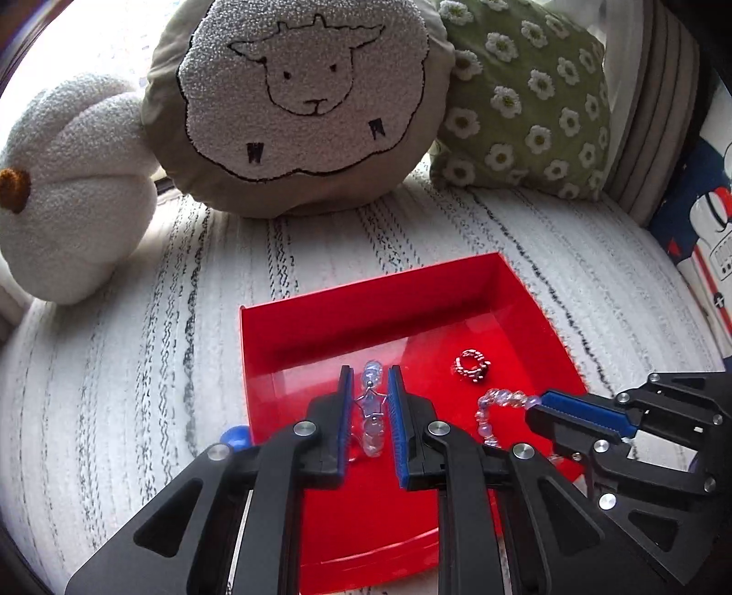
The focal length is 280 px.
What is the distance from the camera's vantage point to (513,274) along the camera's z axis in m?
0.195

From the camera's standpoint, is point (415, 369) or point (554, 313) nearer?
point (415, 369)

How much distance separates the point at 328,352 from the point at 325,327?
2.1cm

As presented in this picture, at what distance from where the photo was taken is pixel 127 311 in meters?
0.232

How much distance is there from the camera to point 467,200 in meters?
0.343

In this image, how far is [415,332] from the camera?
0.222m

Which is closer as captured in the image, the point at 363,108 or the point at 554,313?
the point at 363,108

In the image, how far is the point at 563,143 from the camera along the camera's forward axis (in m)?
0.286

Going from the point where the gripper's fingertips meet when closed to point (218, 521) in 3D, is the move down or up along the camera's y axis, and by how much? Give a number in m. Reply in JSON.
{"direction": "down", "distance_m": 0.018}

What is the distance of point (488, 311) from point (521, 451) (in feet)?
0.613

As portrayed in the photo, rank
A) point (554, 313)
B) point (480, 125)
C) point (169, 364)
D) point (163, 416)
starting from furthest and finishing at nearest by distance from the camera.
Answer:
1. point (480, 125)
2. point (554, 313)
3. point (169, 364)
4. point (163, 416)

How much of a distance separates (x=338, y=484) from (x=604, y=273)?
402mm

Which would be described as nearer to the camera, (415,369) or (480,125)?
(415,369)

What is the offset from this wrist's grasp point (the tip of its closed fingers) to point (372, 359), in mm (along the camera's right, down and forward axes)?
(6, 6, 78)

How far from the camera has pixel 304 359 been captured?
207 millimetres

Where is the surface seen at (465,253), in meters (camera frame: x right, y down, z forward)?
(0.107, -0.053, 0.281)

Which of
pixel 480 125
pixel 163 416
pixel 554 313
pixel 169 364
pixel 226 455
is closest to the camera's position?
pixel 226 455

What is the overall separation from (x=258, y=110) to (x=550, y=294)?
0.336 metres

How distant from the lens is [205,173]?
23.2cm

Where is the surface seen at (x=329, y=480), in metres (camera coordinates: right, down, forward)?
(-0.010, 0.049, 0.066)

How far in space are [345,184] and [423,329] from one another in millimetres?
173

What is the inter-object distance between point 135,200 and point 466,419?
395 mm

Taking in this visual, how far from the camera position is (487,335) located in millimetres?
221

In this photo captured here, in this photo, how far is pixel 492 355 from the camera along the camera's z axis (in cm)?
21.0

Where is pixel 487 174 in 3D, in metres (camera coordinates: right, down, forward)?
(0.172, -0.183, 0.339)

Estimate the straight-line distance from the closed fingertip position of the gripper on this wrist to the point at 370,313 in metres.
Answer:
0.082

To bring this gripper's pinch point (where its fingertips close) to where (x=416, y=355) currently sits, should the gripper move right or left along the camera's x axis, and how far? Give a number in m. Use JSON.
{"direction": "right", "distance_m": 0.039}
